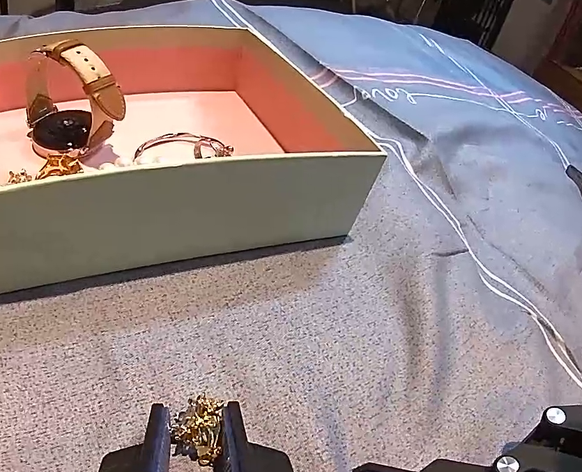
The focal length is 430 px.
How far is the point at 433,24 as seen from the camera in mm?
2211

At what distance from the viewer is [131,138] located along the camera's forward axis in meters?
0.220

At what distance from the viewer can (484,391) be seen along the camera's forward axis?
0.511ft

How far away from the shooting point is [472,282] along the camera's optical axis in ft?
0.666

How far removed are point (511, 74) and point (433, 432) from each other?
0.684 m

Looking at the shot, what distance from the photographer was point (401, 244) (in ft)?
0.665

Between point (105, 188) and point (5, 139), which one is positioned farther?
point (5, 139)

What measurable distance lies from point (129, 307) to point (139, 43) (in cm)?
17.2

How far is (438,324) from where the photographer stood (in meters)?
0.174

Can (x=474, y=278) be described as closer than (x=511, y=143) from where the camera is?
Yes

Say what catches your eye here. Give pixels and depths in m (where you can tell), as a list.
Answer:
- bed (408, 338): 0.166 m
- box (129, 227): 0.140 m
- watch (67, 115): 0.203 m
- silver bangle (182, 147)

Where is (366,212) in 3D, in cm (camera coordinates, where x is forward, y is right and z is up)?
(21.7, 3.9, 1.2)

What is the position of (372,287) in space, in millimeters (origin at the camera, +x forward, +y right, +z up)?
(184, 36, -21)

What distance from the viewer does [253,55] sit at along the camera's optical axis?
0.257 m

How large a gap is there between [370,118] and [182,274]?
0.677 feet

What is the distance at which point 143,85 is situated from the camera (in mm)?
252

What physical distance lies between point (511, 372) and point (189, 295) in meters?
0.143

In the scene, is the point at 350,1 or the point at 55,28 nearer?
the point at 55,28
